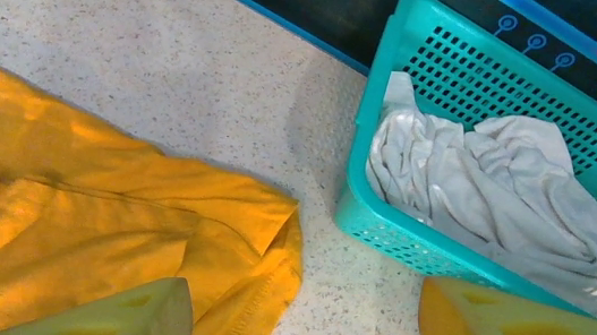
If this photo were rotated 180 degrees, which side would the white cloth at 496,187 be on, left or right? Left.
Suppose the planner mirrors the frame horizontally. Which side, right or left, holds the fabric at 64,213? Right.
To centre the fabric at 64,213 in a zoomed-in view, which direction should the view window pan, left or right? Left.
